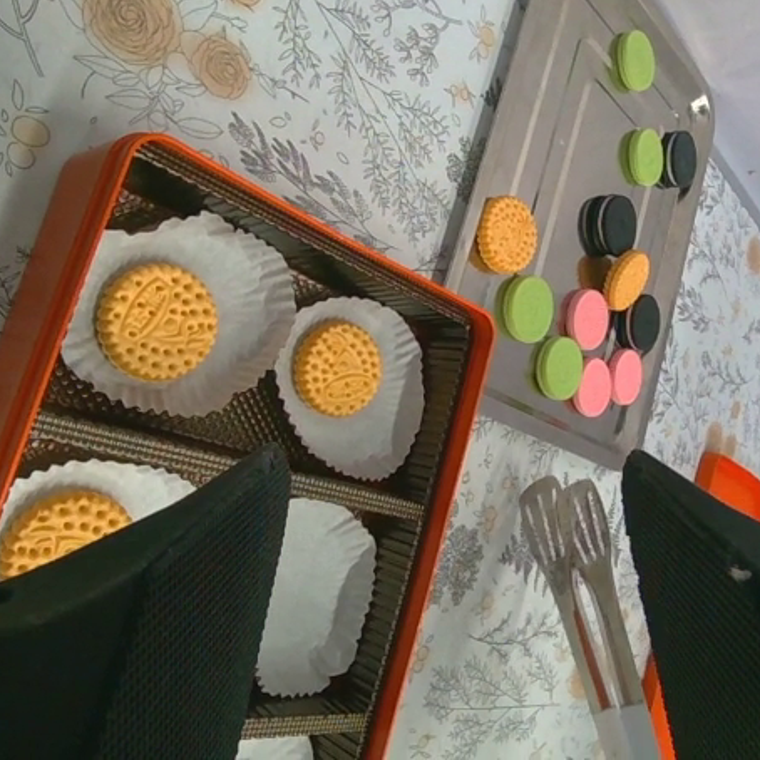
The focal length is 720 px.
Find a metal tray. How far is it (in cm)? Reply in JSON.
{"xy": [564, 119], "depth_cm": 50.1}
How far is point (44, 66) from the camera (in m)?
0.269
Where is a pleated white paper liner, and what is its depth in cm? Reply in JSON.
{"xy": [230, 258], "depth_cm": 30.7}
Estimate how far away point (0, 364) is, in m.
0.255
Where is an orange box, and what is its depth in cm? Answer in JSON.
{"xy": [111, 186], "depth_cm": 23.7}
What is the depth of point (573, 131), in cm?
51.2
